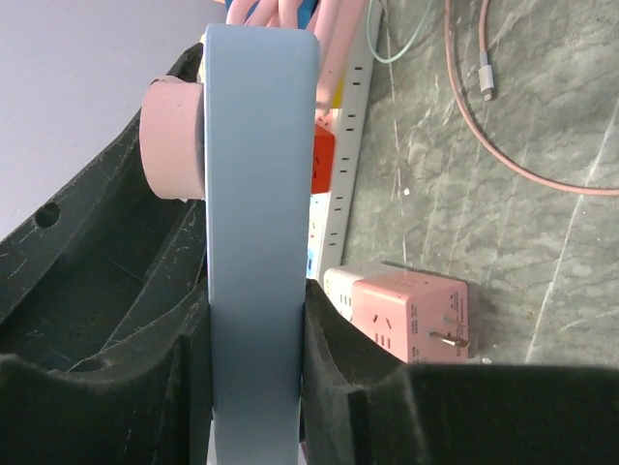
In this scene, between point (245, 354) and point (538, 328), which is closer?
point (245, 354)

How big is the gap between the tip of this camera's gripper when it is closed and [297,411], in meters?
0.04

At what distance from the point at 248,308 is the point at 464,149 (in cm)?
23.2

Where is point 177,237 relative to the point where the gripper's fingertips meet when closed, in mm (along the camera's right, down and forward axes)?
(-32, -16, 4)

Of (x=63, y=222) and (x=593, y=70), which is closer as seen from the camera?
(x=63, y=222)

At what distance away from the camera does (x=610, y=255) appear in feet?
0.71

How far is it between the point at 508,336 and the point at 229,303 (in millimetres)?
228

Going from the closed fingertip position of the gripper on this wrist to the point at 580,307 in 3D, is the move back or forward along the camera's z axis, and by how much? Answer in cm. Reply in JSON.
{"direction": "forward", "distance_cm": 8.4}

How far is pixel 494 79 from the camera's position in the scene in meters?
0.27

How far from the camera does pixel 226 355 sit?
0.11 metres

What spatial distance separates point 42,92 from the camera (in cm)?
70.2

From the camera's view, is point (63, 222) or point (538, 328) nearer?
point (63, 222)

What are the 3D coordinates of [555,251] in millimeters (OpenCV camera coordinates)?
(136, 10, 242)

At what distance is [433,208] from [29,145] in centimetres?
70.4

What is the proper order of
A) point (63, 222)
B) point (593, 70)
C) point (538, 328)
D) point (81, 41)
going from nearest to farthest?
point (63, 222) < point (593, 70) < point (538, 328) < point (81, 41)

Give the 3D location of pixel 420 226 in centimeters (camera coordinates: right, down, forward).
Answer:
(8.9, -0.5, 34.7)

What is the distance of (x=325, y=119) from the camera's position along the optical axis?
40.7 cm

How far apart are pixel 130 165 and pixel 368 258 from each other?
0.31 metres

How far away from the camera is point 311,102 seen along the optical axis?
0.338ft

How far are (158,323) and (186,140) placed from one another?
0.05 meters

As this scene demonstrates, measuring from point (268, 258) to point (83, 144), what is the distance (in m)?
0.76

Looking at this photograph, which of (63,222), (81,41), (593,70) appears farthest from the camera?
(81,41)

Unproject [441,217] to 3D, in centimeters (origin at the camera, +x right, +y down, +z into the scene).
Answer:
(9.8, -1.1, 32.3)

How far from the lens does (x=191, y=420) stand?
0.269 feet

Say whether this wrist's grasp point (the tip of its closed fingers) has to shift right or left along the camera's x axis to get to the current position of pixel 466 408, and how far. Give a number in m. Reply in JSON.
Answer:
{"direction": "right", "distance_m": 0.029}

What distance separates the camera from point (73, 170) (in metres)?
0.72

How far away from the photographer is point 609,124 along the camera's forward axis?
21.0cm
